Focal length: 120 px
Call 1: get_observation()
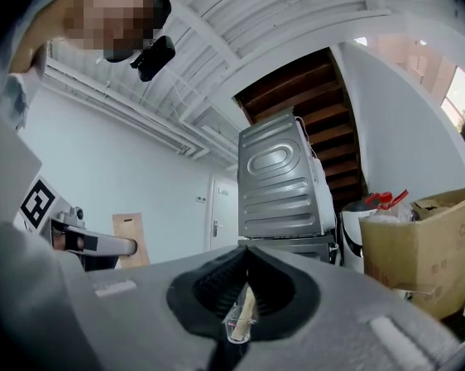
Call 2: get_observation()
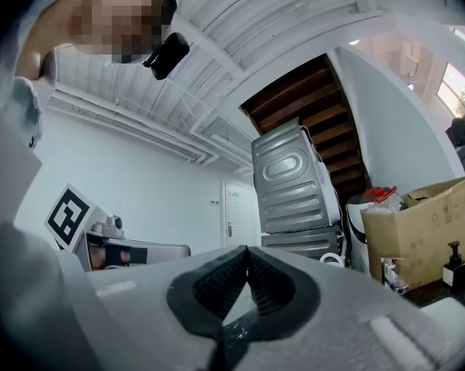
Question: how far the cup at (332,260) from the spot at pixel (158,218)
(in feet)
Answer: 6.6 feet

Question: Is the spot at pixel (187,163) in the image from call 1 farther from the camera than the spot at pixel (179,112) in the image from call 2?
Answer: yes

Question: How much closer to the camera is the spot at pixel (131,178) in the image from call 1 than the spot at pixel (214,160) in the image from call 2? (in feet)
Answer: 2.7 feet

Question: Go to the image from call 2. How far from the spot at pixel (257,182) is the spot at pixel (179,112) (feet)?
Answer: 5.6 feet

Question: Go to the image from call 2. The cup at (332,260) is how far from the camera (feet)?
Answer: 1.0 feet

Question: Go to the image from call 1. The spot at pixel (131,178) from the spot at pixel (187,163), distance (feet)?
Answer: 3.3 feet

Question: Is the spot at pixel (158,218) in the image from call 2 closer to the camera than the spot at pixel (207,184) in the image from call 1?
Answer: yes

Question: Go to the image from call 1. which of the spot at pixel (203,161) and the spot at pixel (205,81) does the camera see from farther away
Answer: the spot at pixel (203,161)

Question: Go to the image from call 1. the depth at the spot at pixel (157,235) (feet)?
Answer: 5.4 feet

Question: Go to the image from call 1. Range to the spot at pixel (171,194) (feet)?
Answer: 6.4 feet

